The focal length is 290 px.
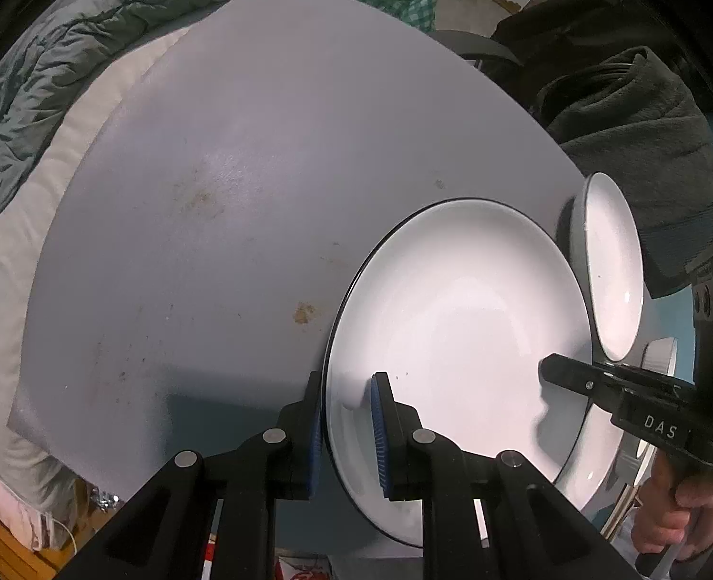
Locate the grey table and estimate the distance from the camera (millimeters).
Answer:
(234,212), 120 millimeters

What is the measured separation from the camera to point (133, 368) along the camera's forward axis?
0.335 ft

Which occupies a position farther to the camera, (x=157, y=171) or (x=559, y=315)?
(x=559, y=315)

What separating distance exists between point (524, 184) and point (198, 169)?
20.7 centimetres

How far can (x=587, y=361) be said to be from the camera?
137 millimetres

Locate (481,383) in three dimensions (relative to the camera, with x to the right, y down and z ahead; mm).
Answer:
(67, 49, 142)

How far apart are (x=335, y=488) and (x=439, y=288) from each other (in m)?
0.118

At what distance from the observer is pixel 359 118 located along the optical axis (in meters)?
0.140

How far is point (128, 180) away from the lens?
10.2 centimetres

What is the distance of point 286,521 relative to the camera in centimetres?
12.2

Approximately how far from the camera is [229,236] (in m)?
0.119

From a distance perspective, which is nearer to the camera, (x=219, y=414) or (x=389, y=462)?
(x=389, y=462)

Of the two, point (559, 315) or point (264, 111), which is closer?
point (264, 111)

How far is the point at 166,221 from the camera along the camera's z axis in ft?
0.359

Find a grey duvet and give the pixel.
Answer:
(20, 107)

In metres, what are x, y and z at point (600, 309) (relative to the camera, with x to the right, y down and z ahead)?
(0.222, 0.014, 0.198)

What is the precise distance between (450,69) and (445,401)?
22.4 centimetres

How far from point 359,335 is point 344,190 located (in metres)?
0.070

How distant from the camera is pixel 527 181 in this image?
18.1 centimetres
